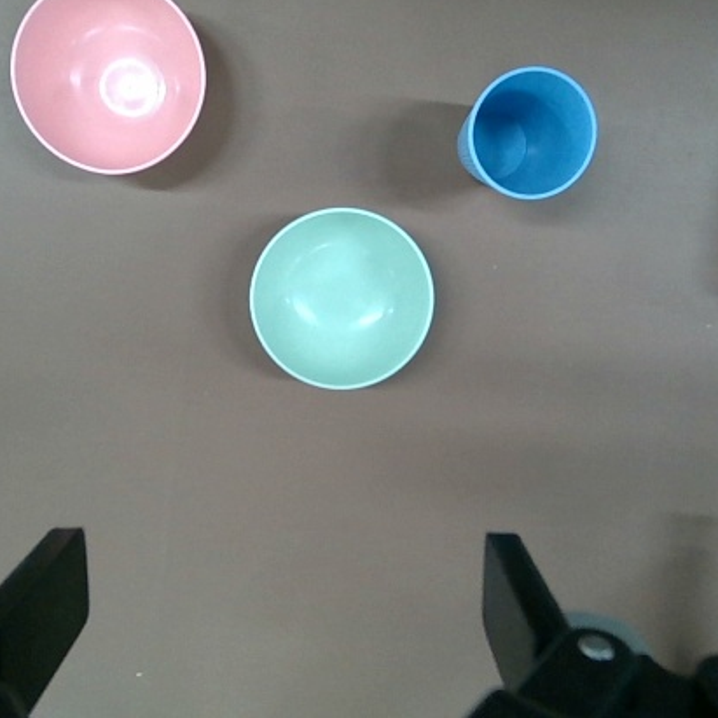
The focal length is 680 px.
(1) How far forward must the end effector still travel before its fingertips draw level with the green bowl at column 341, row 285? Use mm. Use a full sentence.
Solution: Ignoring sideways offset, the green bowl at column 341, row 285 is ahead of the fingertips along the approach axis by 387 mm.
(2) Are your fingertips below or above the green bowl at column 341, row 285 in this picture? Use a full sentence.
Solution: The fingertips appear below the green bowl at column 341, row 285 in the picture.
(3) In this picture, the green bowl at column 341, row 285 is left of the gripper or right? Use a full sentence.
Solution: To center on the green bowl at column 341, row 285, the arm must translate right.
